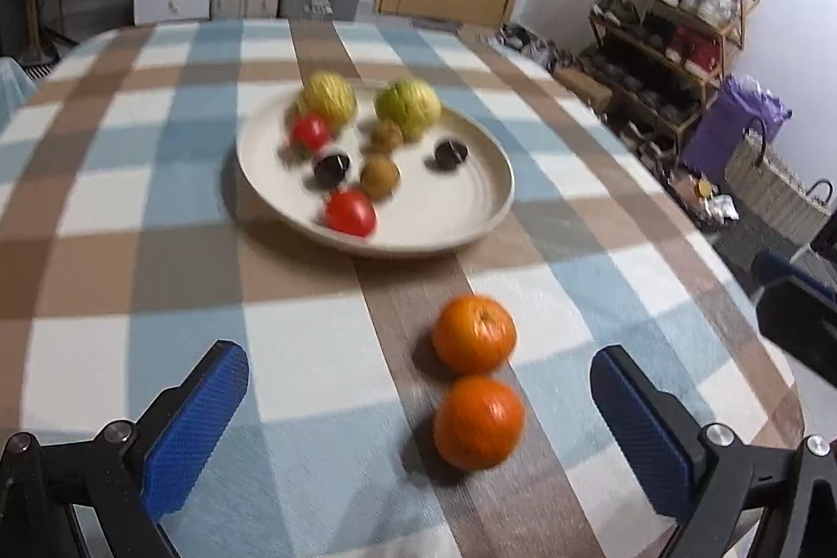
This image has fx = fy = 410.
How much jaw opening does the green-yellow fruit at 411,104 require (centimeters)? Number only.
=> 4.6
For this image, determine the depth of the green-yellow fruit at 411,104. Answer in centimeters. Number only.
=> 31.2
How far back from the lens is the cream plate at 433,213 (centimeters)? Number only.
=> 28.5
